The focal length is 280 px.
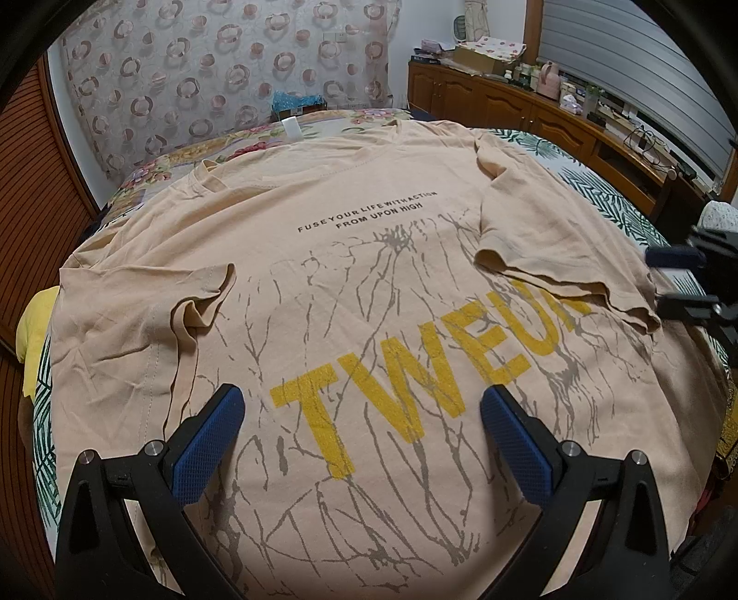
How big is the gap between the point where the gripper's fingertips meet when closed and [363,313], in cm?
3.4

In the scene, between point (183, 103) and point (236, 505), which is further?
point (183, 103)

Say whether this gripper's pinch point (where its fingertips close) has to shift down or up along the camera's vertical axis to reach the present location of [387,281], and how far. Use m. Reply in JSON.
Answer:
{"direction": "up", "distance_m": 0.050}

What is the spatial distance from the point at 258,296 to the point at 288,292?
0.016 metres

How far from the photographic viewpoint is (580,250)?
16.4 cm

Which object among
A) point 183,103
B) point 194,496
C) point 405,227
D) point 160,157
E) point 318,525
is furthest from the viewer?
point 183,103

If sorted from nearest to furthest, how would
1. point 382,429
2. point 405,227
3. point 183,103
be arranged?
point 382,429
point 405,227
point 183,103

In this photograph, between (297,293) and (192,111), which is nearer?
(297,293)

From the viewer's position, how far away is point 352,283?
0.143 metres

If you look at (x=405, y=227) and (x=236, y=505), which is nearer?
(x=236, y=505)

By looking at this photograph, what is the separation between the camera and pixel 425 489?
0.089m

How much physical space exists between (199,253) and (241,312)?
0.065m

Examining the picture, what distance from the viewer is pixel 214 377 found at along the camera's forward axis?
11.2 cm

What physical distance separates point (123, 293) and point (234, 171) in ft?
0.492

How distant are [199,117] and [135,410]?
1953 mm

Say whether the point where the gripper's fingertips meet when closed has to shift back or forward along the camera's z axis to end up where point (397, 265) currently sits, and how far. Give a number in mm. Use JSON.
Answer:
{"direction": "forward", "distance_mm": 20}

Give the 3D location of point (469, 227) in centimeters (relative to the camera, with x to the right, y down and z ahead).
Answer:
(7.0, -5.5, 17.2)

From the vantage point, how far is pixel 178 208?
0.192 m

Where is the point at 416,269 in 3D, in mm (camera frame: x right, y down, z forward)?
(29, -22, 150)

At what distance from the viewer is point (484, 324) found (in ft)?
0.432

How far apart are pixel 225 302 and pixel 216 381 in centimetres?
4.3

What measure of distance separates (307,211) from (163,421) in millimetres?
151

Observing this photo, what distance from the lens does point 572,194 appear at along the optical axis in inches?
8.57

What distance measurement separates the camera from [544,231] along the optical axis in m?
0.174

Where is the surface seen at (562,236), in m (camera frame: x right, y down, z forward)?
(0.153, -0.057, 0.172)

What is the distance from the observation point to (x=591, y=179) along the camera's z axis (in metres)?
0.265

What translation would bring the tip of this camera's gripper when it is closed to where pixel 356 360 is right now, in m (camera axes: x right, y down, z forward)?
(-0.002, -0.014, -0.011)
